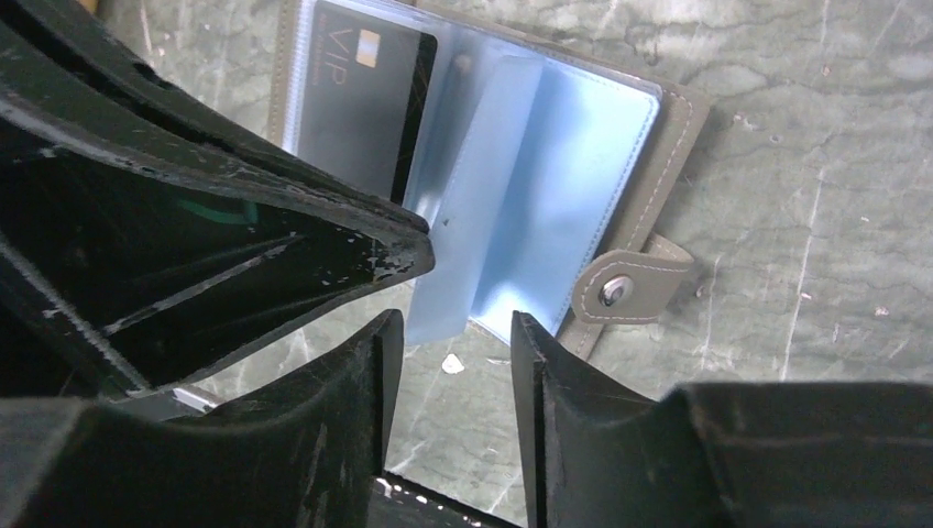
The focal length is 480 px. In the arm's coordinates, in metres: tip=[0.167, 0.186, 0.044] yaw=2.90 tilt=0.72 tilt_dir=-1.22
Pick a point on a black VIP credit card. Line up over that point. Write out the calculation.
Black VIP credit card: at (371, 68)
Where the gripper would land: (498, 289)
Error right in the image ≈ -0.044 m
Error up in the image ≈ 0.078 m
Image right, in the arm's axes = (cos(yaw), sin(yaw)) = (cos(2.90), sin(2.90)) = (-0.971, 0.239)
Image up, in the arm's axes = (-sin(yaw), cos(yaw)) = (-0.239, -0.971)
Move = error right · image right + error up · image up = -0.044 · (-0.971, 0.239) + 0.078 · (-0.239, -0.971) = (0.024, -0.086) m
Target = tip + move = (0.167, 0.186) + (0.024, -0.086) = (0.191, 0.100) m
Distance to move = √(0.024² + (-0.086)²) = 0.089 m
Lined up to begin with (within 0.02 m)? 0.089 ≥ 0.02, so no
